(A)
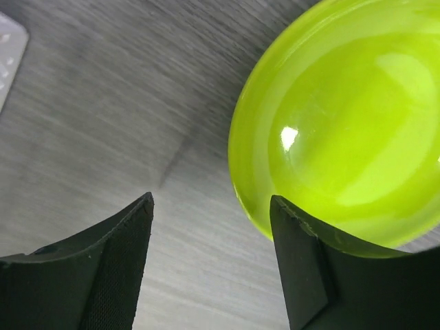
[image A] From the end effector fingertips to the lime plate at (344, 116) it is 0.083 meters.
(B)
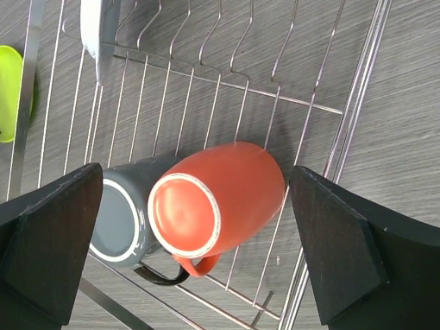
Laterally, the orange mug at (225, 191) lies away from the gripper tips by 0.019 meters right.
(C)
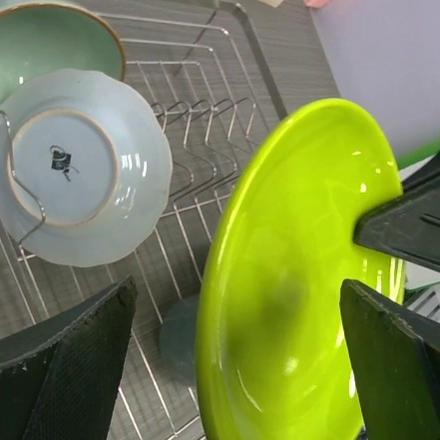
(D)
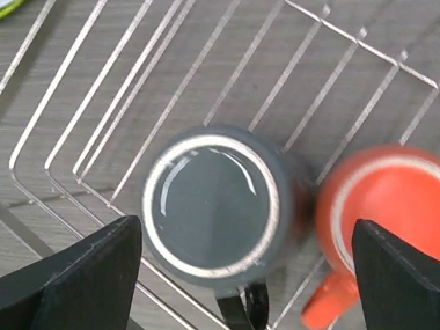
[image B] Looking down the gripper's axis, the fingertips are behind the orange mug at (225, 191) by 0.029 meters.
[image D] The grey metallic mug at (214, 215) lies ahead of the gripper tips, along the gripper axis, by 0.048 meters.
